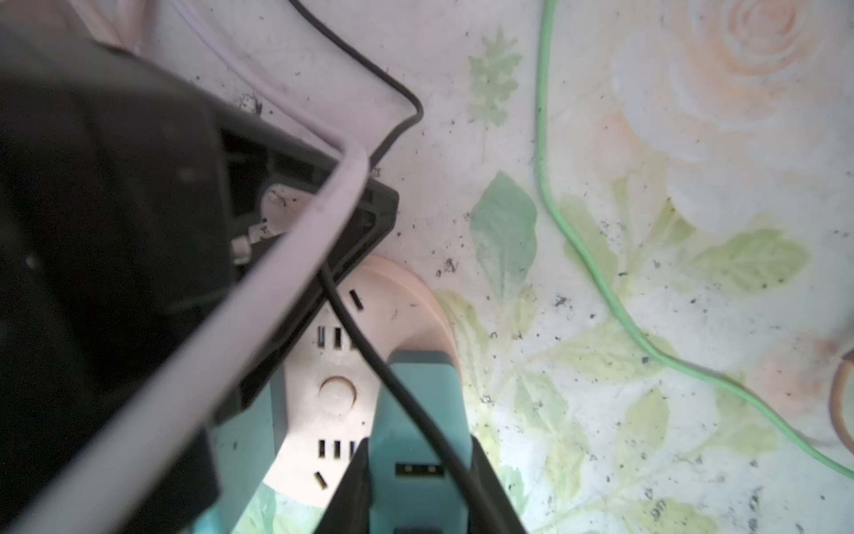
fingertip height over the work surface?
5.4 cm
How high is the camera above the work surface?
13.7 cm
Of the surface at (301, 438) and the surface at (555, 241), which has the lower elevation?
The surface at (555, 241)
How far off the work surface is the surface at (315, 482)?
2.8 cm
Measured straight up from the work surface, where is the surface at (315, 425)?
2.8 cm
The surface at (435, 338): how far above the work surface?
2.8 cm
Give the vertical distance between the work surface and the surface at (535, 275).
0.0 cm
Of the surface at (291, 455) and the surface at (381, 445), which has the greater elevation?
The surface at (381, 445)
